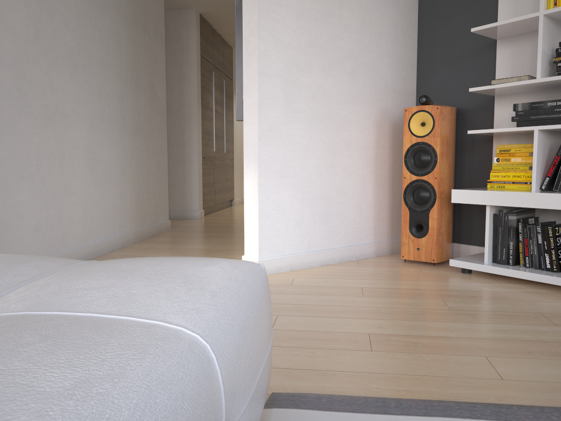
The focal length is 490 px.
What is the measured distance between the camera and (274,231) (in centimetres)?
289

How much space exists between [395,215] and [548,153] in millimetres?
1124

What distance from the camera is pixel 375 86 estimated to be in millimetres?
3329

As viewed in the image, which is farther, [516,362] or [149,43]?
[149,43]

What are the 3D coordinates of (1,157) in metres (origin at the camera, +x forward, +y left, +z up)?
(2.50, 1.43, 0.27)

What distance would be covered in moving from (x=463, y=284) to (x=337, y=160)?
1091 mm

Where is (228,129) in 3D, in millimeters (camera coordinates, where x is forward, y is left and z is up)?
(7414, 798, 1241)

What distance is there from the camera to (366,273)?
290 centimetres

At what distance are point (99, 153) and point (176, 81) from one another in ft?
8.55

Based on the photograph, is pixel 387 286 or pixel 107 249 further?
pixel 107 249

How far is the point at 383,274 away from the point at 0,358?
254cm

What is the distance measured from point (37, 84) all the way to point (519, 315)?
277 centimetres

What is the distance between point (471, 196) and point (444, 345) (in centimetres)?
130

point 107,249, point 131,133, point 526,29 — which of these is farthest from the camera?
point 131,133

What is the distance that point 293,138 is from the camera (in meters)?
2.93

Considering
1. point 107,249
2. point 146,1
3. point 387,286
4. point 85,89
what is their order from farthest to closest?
1. point 146,1
2. point 107,249
3. point 85,89
4. point 387,286

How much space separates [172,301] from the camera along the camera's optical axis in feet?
2.52

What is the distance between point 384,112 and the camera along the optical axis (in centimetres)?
341

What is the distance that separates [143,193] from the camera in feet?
14.1

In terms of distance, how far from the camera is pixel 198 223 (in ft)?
18.0

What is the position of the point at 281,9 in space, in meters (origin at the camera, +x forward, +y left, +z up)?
(2.81, -0.01, 1.16)

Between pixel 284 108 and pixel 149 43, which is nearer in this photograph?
pixel 284 108

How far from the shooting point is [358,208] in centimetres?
331
